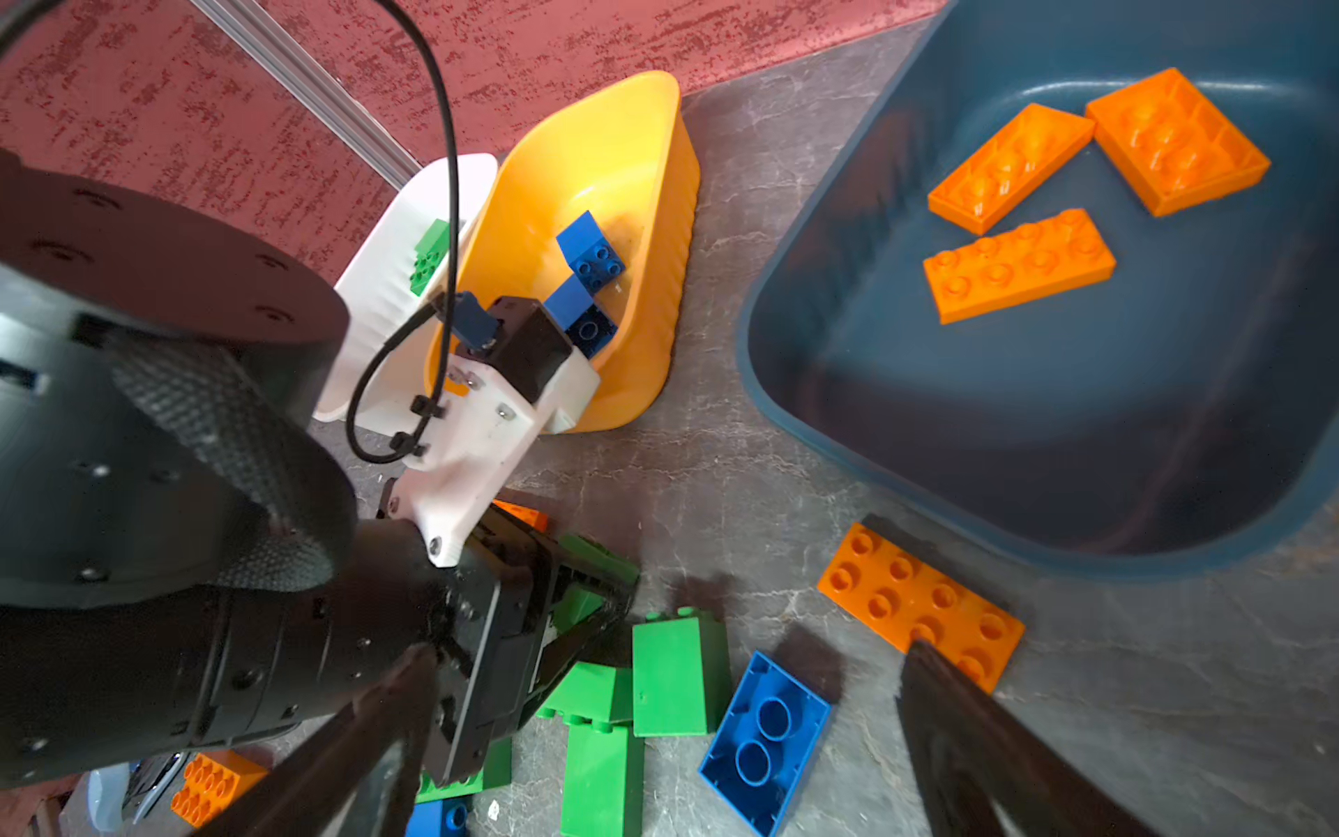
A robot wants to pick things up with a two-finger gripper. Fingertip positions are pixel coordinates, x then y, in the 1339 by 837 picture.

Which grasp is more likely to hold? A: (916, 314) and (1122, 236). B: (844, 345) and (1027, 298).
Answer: A

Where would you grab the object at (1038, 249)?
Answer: [[912, 329], [1107, 209]]

